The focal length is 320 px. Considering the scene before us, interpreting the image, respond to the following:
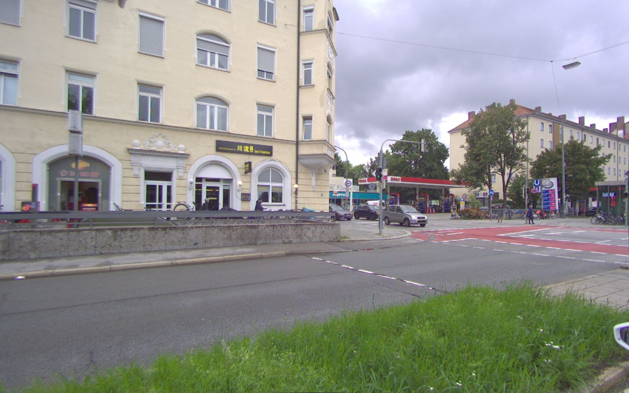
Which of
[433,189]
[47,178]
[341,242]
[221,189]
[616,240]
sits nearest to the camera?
[341,242]

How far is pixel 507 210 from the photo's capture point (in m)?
34.3

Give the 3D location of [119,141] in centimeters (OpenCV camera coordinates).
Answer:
(-997, -275, 1627)

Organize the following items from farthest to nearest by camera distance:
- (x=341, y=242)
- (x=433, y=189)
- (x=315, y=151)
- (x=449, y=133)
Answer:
(x=433, y=189) > (x=449, y=133) > (x=315, y=151) > (x=341, y=242)

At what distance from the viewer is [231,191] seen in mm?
19272

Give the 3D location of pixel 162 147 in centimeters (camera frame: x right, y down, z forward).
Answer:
(-825, -264, 1725)

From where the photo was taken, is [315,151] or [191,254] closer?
[191,254]

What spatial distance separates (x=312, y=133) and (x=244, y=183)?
5.41 meters

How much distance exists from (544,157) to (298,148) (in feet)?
138

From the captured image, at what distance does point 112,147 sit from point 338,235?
1209 cm

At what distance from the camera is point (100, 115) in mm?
15755

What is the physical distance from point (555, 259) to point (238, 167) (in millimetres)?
15802

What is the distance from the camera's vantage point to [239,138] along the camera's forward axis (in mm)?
19456

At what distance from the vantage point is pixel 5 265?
288 inches

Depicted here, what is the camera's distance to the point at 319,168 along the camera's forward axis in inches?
879

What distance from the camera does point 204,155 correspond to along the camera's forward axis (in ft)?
60.3

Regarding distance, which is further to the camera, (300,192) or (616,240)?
(300,192)

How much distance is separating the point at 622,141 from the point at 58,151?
10540 cm

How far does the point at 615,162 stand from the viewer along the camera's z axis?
74236 millimetres

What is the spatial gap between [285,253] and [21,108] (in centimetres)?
1405

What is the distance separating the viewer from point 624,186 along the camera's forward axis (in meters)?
27.2

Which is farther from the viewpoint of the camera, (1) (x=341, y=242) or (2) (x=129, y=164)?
(2) (x=129, y=164)

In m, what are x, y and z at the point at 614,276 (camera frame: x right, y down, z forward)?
(5.92, 1.48, 6.42)
